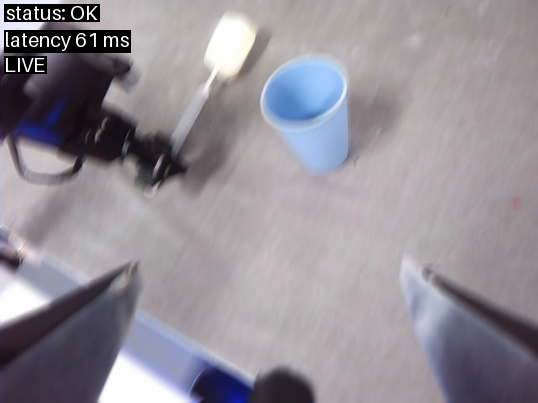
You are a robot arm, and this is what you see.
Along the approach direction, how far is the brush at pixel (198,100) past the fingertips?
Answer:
42.8 centimeters.
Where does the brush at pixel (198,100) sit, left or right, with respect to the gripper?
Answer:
Left.
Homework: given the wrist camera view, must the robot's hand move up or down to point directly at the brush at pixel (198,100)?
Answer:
Up.
